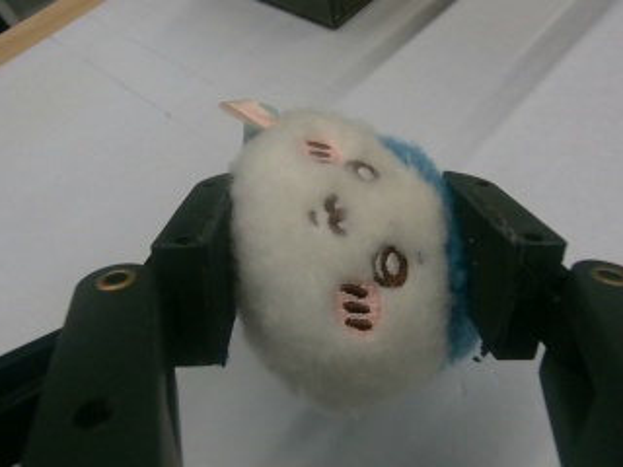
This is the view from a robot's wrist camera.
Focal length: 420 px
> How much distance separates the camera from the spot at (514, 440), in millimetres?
roughly 119 millimetres
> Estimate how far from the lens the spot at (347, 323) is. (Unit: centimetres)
roughly 8 centimetres
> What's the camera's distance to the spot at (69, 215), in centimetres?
roughly 20 centimetres
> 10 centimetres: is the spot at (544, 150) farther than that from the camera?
yes
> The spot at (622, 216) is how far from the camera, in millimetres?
roughly 148 millimetres
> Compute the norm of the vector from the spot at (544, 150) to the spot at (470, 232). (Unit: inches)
roughly 4 inches
